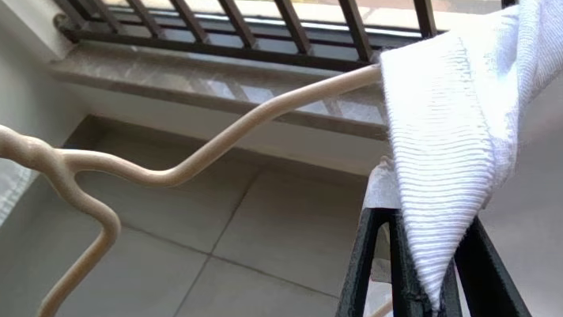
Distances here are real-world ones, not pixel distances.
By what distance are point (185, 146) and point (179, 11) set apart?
41.7 cm

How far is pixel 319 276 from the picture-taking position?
3.582ft

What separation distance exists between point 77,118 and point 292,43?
86.4cm

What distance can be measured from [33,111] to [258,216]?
0.73 m

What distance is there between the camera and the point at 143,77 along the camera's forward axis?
50.78 inches

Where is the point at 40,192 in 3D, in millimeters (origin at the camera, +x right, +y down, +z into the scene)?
(-690, 104, 1633)

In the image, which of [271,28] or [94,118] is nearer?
[271,28]

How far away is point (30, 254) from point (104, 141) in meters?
0.39

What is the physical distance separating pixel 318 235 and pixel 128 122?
2.382 feet

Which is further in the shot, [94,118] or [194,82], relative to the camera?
[94,118]

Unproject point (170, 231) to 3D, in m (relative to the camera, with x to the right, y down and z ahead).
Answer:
(-0.274, 0.188, 1.364)

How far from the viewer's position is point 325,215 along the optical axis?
1.18 m

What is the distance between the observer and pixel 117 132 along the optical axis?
168.7 centimetres

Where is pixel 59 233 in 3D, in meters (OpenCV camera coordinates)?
(-0.606, 0.213, 1.539)

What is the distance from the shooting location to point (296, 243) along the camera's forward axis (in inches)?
46.14

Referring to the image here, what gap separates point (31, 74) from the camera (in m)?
1.54

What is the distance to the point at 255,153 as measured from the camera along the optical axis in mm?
1332

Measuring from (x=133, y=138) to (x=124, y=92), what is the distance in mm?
275

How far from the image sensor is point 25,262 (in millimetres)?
1524

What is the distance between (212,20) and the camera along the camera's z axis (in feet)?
3.99
